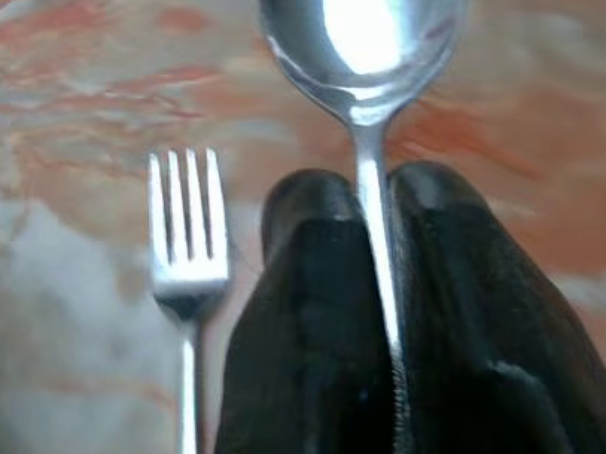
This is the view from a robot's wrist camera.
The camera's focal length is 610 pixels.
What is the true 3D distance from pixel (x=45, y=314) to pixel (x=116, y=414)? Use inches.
roughly 1.6 inches
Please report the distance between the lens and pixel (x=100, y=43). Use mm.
roughly 255 millimetres
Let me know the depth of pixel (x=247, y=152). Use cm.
roughly 21.3 centimetres
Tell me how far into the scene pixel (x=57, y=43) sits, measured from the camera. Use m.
roughly 0.257 metres
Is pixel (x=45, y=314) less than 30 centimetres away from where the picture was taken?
yes
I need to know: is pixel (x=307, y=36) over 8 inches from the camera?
no
